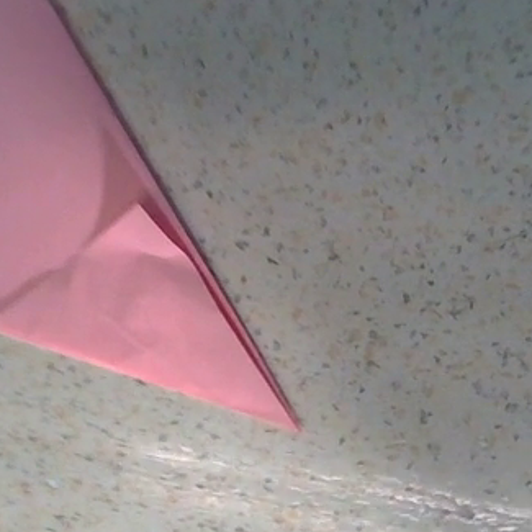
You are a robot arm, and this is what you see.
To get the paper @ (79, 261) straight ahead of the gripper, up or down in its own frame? Down.
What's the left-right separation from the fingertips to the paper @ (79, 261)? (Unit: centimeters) 5.7 cm to the left.
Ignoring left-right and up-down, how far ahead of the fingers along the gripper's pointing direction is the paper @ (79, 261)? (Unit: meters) Approx. 0.148 m.
